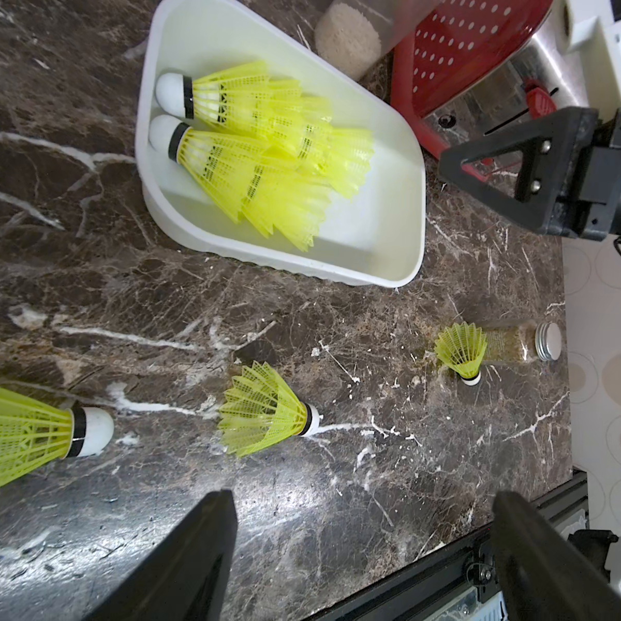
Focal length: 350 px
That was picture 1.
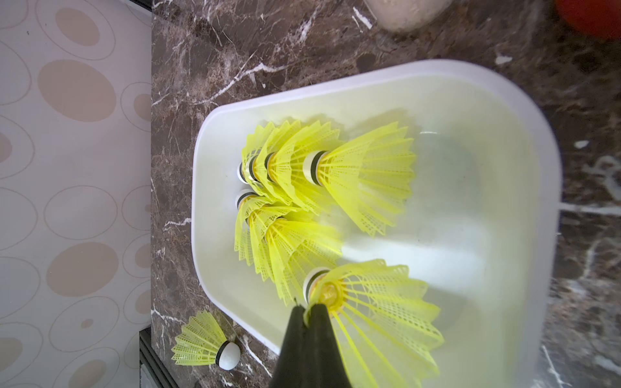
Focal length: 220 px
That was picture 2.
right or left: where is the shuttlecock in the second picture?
left
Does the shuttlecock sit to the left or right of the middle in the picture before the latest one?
right
